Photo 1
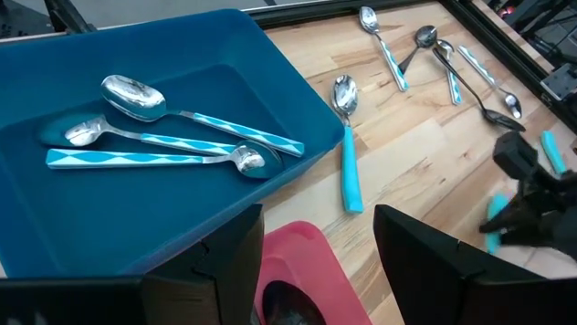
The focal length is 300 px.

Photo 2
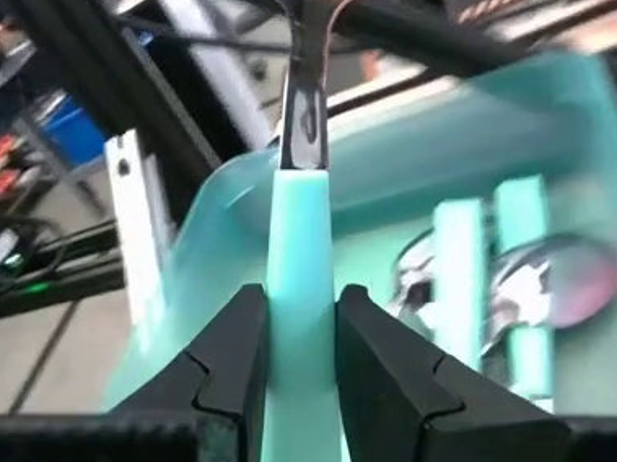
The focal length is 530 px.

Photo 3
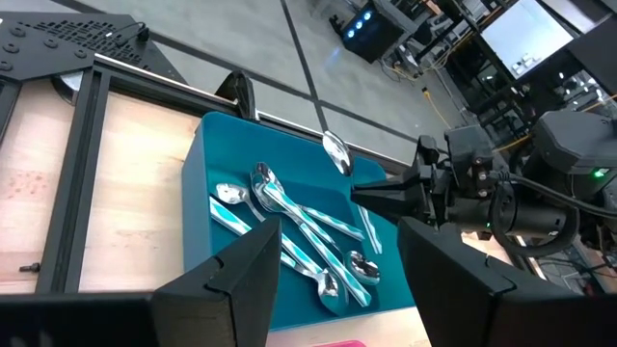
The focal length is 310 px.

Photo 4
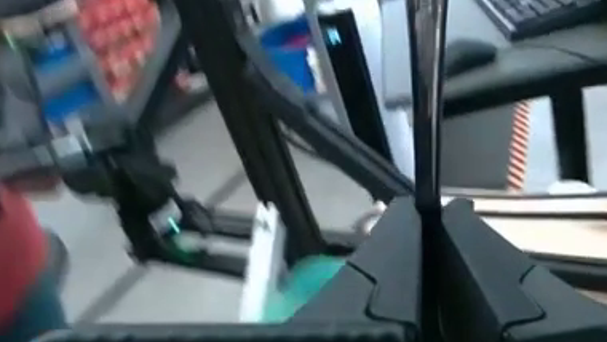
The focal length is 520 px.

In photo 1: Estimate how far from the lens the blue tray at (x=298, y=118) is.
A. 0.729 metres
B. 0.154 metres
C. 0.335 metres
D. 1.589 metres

C. 0.335 metres

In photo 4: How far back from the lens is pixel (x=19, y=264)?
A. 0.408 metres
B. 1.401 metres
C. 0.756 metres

C. 0.756 metres

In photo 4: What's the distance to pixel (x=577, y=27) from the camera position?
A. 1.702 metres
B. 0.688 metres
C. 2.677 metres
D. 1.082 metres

B. 0.688 metres

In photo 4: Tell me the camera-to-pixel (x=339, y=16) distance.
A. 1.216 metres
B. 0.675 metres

A. 1.216 metres

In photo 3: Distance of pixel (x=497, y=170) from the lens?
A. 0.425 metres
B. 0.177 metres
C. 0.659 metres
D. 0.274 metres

D. 0.274 metres

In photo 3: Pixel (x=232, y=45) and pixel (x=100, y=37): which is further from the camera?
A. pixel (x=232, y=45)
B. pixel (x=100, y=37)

A. pixel (x=232, y=45)

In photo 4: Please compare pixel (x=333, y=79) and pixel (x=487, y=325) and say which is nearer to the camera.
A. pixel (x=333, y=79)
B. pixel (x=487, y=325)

B. pixel (x=487, y=325)

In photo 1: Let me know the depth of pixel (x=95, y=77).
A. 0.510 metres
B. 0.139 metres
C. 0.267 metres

C. 0.267 metres

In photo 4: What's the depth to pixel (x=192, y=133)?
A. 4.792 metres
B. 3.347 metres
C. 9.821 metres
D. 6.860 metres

B. 3.347 metres

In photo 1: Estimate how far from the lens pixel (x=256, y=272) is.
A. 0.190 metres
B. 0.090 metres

B. 0.090 metres

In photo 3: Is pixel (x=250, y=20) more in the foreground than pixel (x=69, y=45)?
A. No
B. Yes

A. No

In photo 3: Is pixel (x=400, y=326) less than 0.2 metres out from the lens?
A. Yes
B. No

B. No

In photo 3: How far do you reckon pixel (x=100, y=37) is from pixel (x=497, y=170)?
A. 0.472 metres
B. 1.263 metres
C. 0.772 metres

C. 0.772 metres

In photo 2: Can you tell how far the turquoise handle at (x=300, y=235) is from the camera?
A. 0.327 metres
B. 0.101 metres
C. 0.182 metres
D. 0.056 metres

B. 0.101 metres

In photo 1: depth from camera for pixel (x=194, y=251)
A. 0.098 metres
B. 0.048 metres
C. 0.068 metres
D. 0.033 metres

C. 0.068 metres

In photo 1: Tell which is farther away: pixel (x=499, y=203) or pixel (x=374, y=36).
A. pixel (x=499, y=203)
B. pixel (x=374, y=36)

B. pixel (x=374, y=36)

